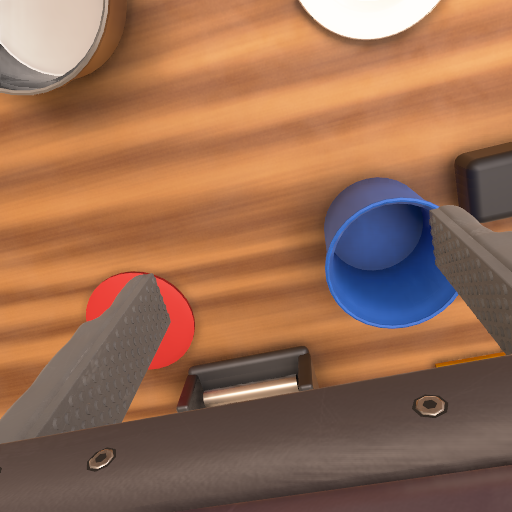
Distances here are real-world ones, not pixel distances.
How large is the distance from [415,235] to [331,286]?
0.379 ft

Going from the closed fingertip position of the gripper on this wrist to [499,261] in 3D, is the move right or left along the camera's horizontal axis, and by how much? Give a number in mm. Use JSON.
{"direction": "right", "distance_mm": 50}

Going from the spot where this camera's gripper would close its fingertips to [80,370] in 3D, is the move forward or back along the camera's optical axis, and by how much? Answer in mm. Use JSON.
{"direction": "back", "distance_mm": 59}

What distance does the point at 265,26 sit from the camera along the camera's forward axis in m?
0.34

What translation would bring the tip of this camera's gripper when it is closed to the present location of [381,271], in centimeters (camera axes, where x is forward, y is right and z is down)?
(20.9, 9.4, 0.8)

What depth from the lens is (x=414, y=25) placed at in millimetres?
330

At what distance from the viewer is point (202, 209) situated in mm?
392

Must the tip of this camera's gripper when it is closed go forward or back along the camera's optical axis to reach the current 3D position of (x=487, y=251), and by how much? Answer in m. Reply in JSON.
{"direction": "back", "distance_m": 0.057}

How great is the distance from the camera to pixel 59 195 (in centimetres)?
39.6

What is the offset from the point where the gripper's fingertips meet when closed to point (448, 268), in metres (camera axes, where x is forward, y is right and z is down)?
(-0.026, 0.053, -0.001)

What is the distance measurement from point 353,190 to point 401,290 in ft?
0.28

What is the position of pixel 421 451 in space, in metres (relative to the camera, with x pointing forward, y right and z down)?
(0.057, 0.021, 0.024)

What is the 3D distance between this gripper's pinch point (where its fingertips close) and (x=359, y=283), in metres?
0.20

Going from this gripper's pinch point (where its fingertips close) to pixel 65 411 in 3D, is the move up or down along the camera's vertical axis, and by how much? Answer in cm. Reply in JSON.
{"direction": "down", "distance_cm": 3.3}

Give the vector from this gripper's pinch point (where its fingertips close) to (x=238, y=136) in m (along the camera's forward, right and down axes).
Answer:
(0.182, -0.028, -0.101)

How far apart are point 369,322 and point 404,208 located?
11.1cm

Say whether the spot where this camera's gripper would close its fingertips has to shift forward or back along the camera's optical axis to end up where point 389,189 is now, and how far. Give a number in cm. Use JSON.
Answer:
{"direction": "forward", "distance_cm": 13.9}

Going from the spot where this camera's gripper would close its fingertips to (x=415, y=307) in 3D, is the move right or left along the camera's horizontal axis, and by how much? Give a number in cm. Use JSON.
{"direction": "right", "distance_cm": 10.0}

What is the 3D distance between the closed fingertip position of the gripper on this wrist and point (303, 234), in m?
0.21

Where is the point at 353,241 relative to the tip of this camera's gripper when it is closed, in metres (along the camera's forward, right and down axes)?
(0.205, 0.069, -0.018)
